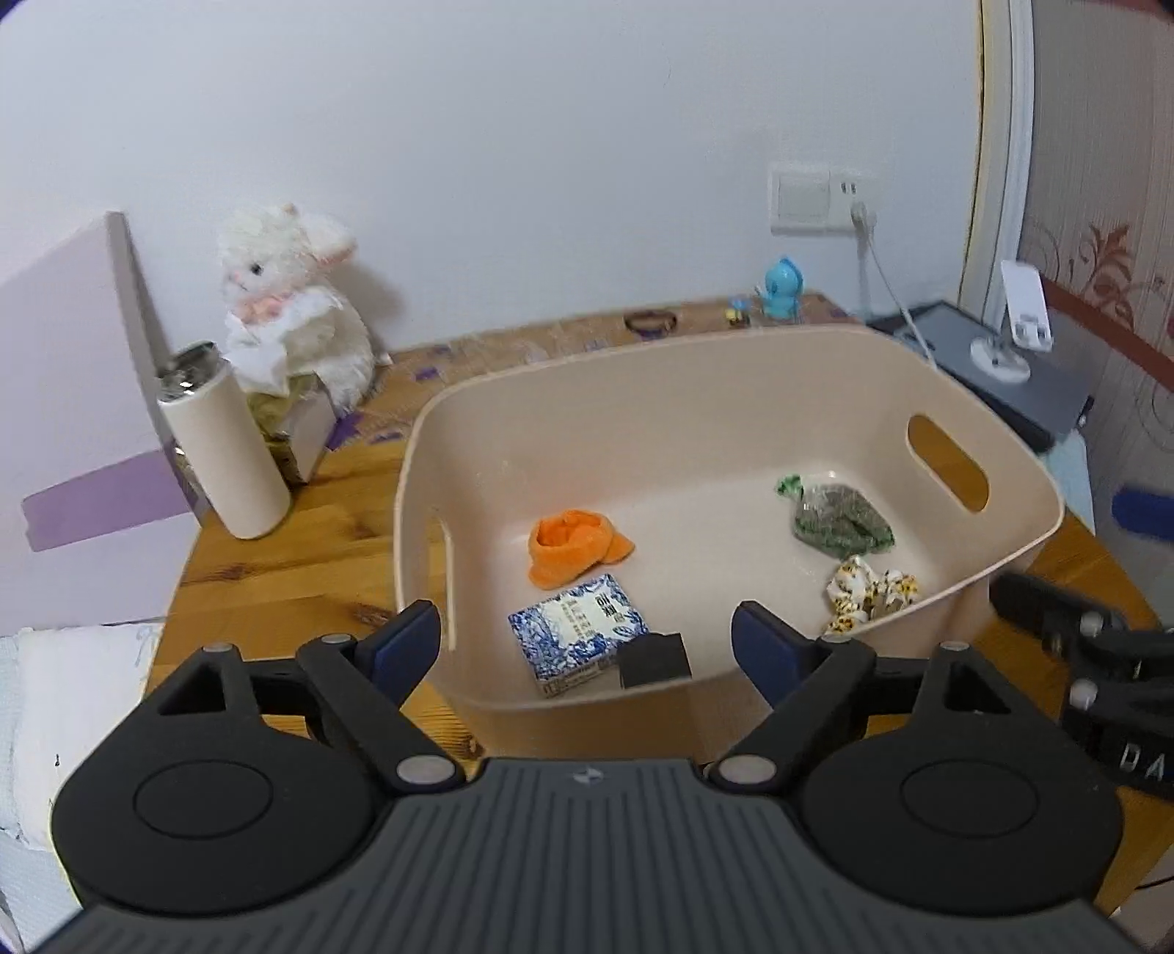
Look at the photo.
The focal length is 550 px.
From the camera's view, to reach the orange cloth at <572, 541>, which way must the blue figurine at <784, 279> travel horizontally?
left
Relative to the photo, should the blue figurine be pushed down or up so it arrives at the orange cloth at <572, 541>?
down
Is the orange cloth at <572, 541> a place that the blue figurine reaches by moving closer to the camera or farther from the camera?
closer
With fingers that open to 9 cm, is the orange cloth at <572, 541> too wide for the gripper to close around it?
no
